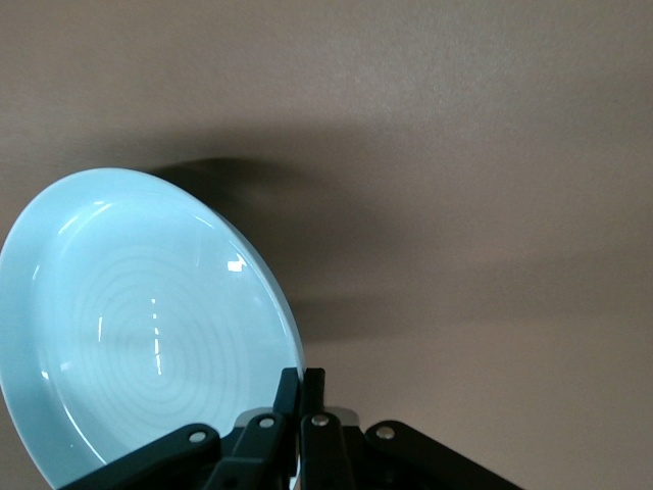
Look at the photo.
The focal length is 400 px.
Check whether the distance from the camera to the pale blue plate at [142, 326] exceeds 200 mm. (Y/N) Answer: N
Check whether the distance from the camera to point [543, 41] exceeds 91 mm. (Y/N) Answer: Y
Check whether the distance from the camera to point [411, 347] exceeds 400 mm. (Y/N) Answer: N
Check whether the distance from the camera to point [219, 345] exceeds 320 mm. (Y/N) Answer: N
